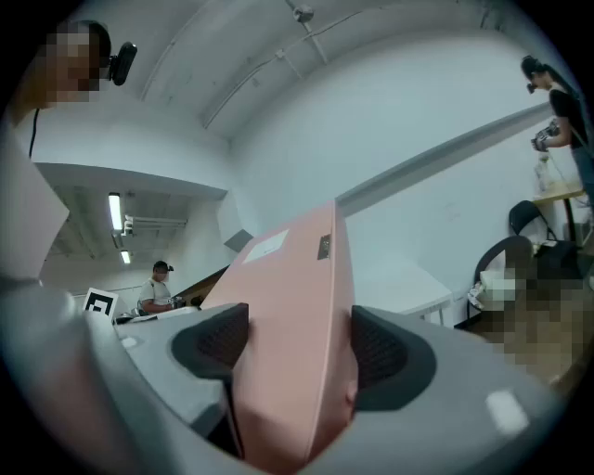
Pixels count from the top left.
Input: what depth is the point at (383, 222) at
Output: around 107.6 cm
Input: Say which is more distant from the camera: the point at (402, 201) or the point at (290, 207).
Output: the point at (290, 207)
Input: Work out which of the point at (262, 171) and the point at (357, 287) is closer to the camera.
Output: the point at (357, 287)
